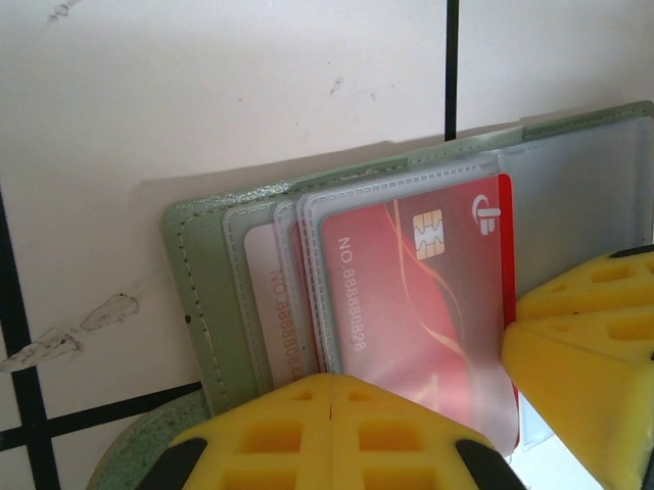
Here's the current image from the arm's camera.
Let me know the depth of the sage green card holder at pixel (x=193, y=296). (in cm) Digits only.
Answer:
8.1
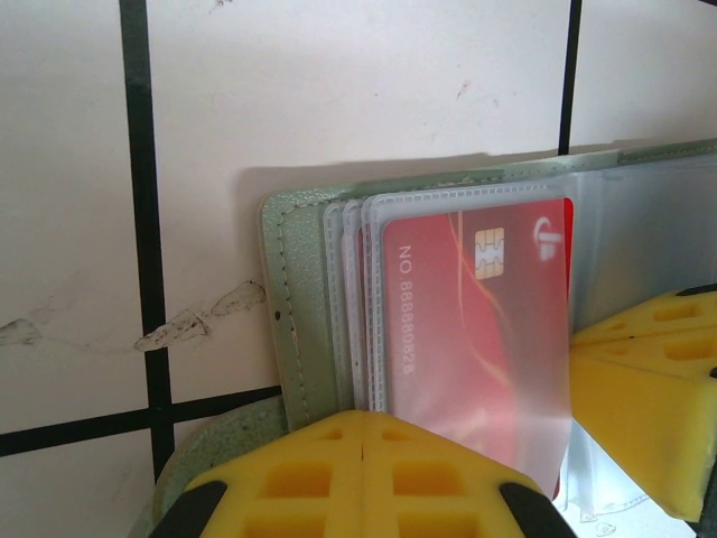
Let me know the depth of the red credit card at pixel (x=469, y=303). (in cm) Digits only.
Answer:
9.9
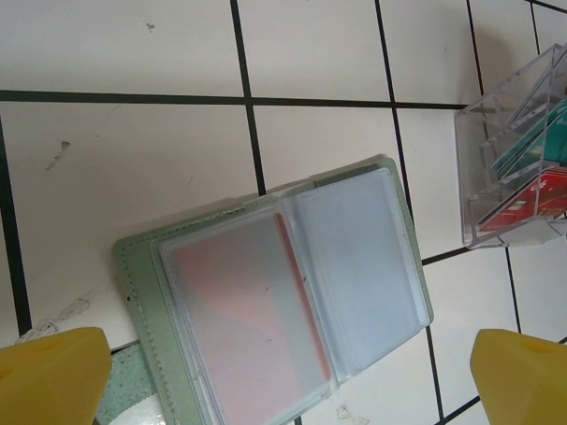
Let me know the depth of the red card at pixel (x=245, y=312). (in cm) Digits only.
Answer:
16.4
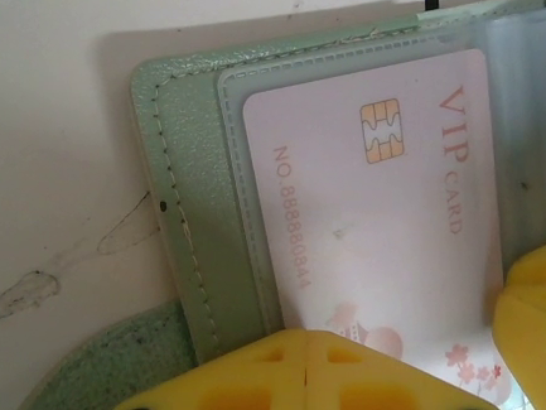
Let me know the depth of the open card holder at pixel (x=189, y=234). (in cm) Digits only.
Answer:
8.6
